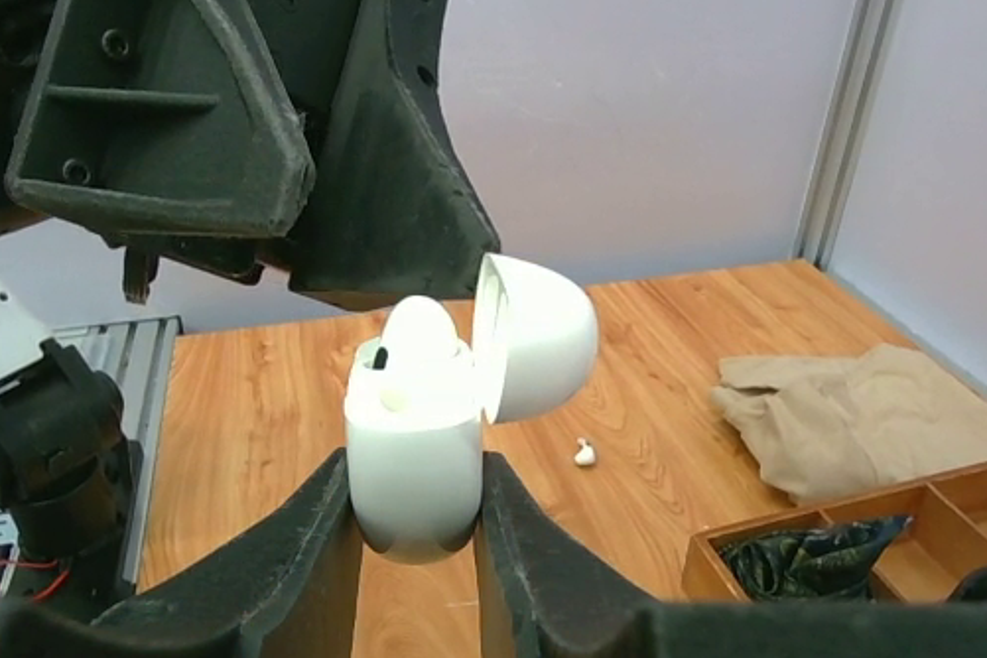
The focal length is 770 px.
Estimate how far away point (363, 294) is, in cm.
18.2
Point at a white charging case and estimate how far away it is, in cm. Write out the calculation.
Location: (416, 408)
Edges: (357, 519), (544, 268)
Span in the image = sqrt((544 - 357)^2 + (519 - 268)^2) = 313 px
Actual span ≈ 4.8 cm
Distance = focal length * actual span / span in the image = 770 * 4.8 / 313 = 11.8 cm
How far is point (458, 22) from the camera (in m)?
0.697
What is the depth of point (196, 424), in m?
0.655
